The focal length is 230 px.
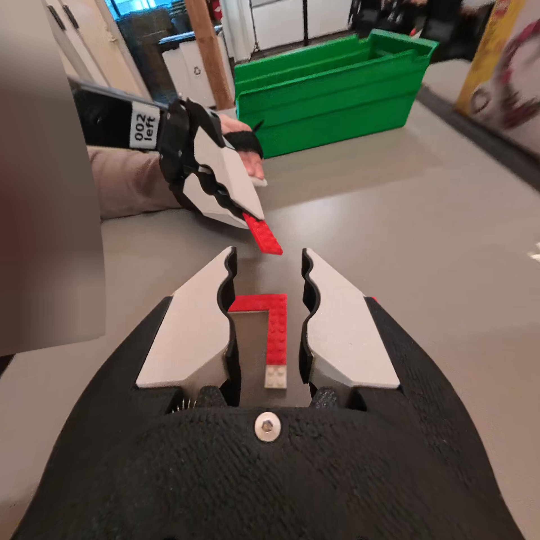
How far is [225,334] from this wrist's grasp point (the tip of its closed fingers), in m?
0.085

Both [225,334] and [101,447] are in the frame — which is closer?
[101,447]

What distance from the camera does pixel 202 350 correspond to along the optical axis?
0.236ft

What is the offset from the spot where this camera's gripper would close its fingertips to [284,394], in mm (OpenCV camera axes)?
(11, 106, 15)

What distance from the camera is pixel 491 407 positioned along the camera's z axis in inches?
5.66

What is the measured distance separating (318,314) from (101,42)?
13.429 ft

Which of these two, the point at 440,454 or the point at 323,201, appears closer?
the point at 440,454

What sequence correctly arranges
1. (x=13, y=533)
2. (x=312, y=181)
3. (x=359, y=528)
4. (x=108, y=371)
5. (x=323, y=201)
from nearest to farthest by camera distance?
(x=359, y=528) → (x=108, y=371) → (x=13, y=533) → (x=323, y=201) → (x=312, y=181)

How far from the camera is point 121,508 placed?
1.56 inches

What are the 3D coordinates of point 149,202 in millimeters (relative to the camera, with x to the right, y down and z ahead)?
(-176, -100, 332)

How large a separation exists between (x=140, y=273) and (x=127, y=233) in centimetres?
9.7

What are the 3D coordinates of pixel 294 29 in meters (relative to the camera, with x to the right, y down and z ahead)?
(0.465, -4.545, 4.284)

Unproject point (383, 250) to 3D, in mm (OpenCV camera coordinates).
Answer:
(118, -21, 235)

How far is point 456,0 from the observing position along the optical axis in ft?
4.788

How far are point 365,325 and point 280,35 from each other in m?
6.211

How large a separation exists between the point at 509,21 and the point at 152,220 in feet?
1.783

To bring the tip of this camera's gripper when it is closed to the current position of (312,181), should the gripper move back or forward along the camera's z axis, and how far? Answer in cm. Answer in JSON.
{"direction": "forward", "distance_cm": 18.2}

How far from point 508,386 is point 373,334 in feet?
0.495

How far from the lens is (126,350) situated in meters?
0.072

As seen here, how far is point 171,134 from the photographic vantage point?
8.67 inches

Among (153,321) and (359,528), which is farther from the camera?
(153,321)

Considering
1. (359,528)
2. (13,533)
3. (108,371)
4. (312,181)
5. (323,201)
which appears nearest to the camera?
(359,528)

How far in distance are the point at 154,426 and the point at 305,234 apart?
241mm

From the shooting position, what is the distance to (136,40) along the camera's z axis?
313.3 cm

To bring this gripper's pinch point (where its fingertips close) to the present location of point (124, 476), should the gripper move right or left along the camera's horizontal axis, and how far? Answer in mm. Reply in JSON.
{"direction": "left", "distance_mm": 28}

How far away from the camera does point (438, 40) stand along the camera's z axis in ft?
5.415

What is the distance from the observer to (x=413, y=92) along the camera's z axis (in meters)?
0.348
